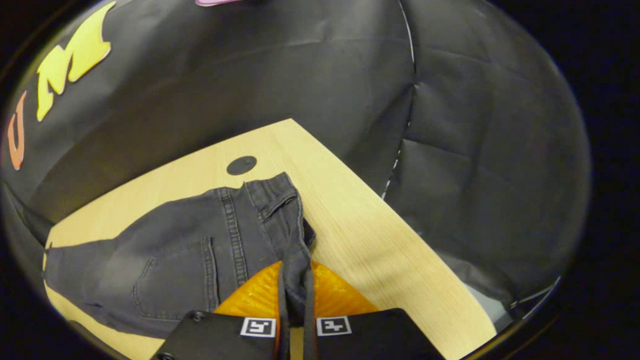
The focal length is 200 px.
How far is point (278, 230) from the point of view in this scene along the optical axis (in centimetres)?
18.6

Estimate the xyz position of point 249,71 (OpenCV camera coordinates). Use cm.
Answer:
(-14.3, -26.9, 35.1)

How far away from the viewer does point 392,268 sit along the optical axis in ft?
0.48

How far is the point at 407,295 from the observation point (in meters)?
0.12

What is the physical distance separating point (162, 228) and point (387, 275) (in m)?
0.26

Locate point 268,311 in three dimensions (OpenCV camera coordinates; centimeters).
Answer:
(-2.2, 7.2, 7.4)

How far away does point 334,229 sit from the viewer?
193 mm

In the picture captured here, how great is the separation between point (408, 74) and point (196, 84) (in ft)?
1.83

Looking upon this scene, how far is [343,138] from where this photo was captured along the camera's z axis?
53.1 centimetres

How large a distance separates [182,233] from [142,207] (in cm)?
17.3

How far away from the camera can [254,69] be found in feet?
1.16

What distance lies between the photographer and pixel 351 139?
53.8 centimetres

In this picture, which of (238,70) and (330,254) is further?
(238,70)

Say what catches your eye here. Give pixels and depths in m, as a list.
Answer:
- table [366, 227]: 0.189 m
- jeans [186, 258]: 0.162 m

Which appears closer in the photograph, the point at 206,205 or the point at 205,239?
the point at 205,239

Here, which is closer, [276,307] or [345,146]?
[276,307]

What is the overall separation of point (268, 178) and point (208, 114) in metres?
0.25

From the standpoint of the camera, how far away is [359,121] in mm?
513
